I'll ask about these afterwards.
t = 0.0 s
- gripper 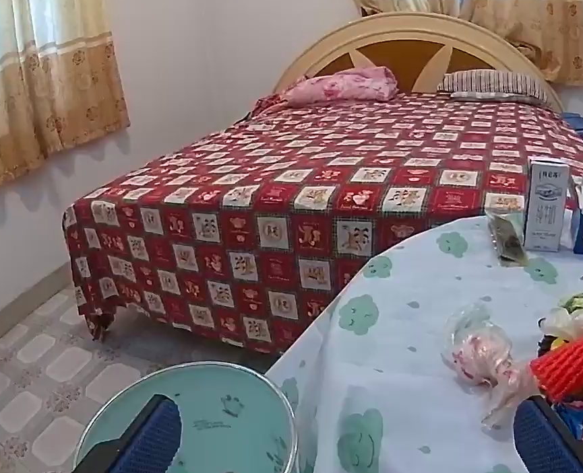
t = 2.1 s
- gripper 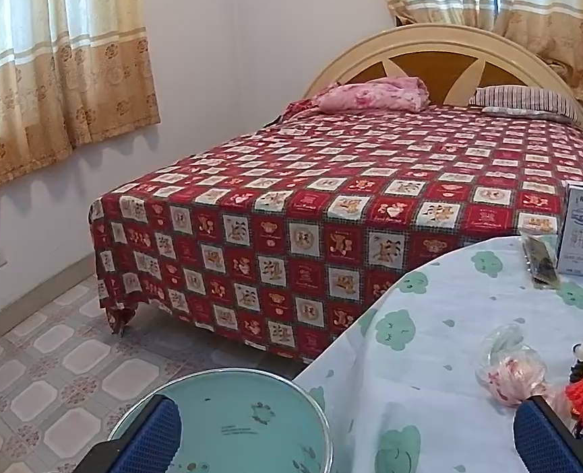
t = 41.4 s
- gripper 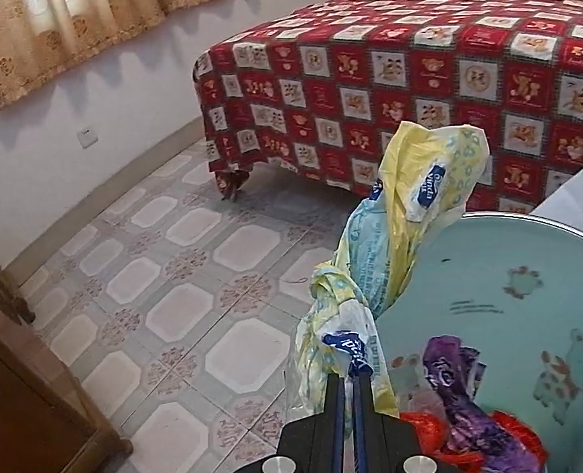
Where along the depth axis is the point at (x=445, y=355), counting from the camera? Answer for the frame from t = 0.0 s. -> around 1.2 feet
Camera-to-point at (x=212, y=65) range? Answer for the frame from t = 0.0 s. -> around 10.1 feet
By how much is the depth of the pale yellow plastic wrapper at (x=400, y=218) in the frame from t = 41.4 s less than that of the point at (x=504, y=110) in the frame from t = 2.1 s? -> 5.9 feet
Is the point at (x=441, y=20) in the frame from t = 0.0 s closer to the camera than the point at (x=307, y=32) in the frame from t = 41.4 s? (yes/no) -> no
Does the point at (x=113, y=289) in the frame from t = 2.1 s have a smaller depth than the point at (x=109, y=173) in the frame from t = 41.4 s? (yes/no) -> yes
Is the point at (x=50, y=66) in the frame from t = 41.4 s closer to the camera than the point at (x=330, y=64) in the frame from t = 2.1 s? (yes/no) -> yes
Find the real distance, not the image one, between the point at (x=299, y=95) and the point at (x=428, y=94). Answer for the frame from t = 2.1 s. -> around 3.2 feet
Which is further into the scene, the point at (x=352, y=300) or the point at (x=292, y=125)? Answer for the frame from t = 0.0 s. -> the point at (x=292, y=125)
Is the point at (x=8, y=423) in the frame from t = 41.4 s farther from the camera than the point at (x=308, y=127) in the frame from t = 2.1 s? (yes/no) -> no
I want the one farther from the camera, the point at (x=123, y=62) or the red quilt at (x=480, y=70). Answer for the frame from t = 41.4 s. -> the point at (x=123, y=62)
